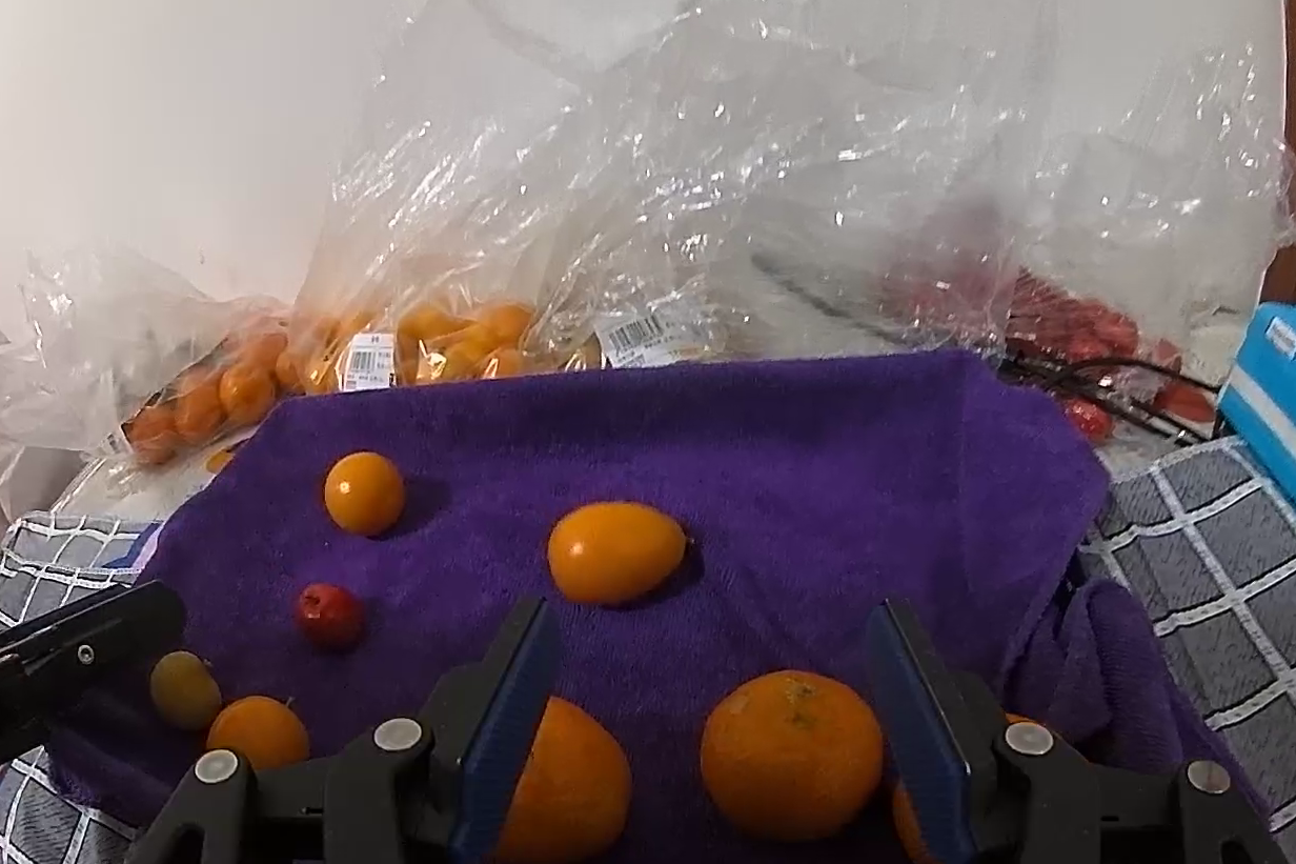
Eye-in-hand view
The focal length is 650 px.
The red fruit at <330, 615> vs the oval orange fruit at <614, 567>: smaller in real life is the red fruit.
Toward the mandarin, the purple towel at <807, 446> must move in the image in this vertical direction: down.
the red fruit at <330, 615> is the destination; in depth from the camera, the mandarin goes farther
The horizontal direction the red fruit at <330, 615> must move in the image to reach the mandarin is right.
